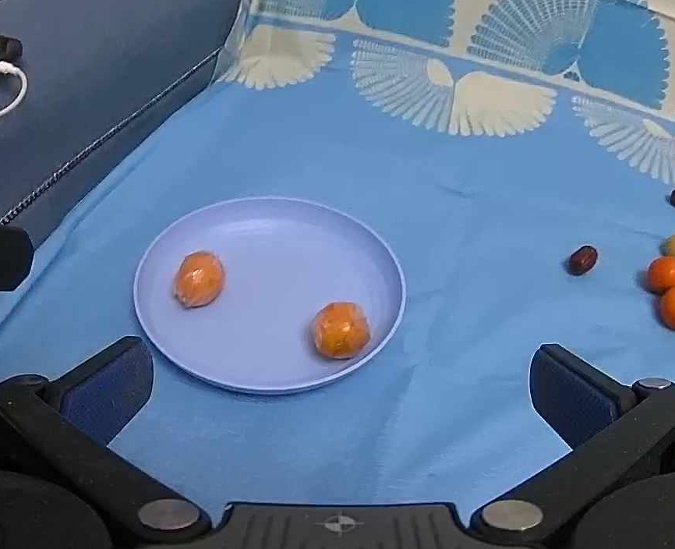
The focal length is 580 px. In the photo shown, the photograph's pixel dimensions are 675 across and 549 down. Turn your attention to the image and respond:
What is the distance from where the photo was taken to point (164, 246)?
45.0 cm

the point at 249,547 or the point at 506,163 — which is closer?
the point at 249,547

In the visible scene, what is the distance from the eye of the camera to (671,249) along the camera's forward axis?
0.49 metres

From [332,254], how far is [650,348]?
27.1cm

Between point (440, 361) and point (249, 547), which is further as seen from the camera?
point (440, 361)

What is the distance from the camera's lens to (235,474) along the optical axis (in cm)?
33.5

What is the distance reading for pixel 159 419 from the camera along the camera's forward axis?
14.10 inches

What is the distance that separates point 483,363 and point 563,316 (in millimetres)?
89

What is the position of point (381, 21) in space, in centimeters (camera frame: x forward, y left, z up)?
(72.2, -5.9, 33.5)

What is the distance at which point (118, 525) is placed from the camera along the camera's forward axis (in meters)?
0.06

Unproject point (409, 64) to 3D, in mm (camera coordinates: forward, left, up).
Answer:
(727, -95, 275)

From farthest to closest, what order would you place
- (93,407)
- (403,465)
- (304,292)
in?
(304,292)
(403,465)
(93,407)

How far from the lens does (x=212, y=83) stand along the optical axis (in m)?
0.69

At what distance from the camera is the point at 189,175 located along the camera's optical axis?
21.85 inches

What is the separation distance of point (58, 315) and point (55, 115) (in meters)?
0.18

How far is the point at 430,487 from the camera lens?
1.077 feet

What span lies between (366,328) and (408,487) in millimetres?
112

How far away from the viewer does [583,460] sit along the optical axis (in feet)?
0.23

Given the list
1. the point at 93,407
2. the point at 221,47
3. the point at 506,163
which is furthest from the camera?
the point at 221,47

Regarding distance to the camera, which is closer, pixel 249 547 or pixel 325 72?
pixel 249 547

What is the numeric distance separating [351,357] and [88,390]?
0.993 ft

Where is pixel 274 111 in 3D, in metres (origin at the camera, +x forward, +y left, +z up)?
(0.659, 0.074, 0.188)

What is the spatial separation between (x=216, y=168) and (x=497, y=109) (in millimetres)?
351
